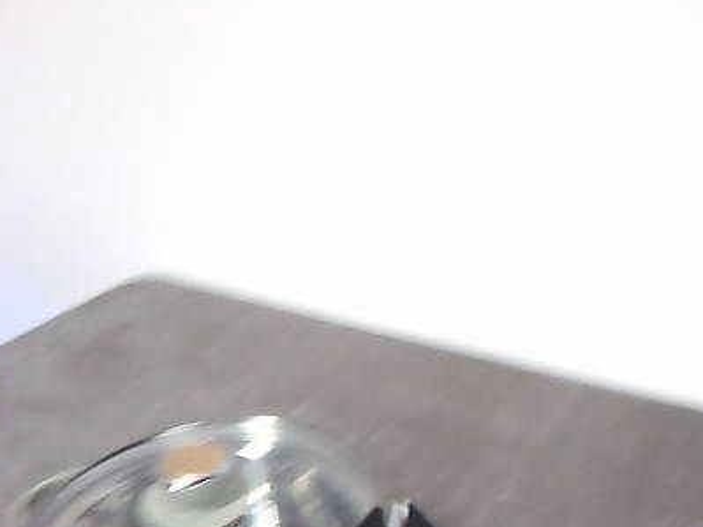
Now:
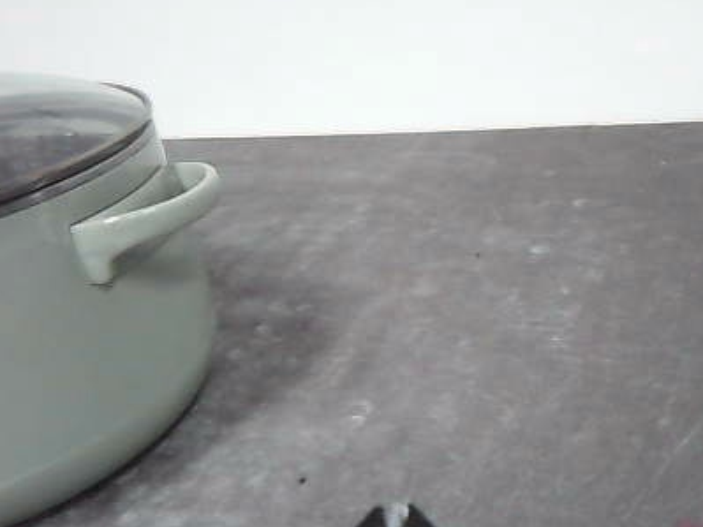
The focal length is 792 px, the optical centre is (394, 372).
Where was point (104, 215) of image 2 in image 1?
out of view
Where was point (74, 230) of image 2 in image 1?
out of view
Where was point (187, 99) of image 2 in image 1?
[386, 299]
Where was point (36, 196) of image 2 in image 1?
out of view
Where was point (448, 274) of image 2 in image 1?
out of view
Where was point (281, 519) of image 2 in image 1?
out of view
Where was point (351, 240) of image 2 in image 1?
[507, 518]
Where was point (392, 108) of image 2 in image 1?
[557, 349]
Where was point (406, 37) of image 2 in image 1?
[580, 304]
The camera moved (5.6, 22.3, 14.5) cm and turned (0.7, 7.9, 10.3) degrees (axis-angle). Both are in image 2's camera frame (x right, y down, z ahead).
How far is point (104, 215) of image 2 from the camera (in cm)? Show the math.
Match in image 1: out of view, so can't triangulate
Estimated depth ≈ 30.1 cm
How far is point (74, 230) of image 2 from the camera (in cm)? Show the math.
Match in image 1: out of view, so can't triangulate
Estimated depth ≈ 29.2 cm
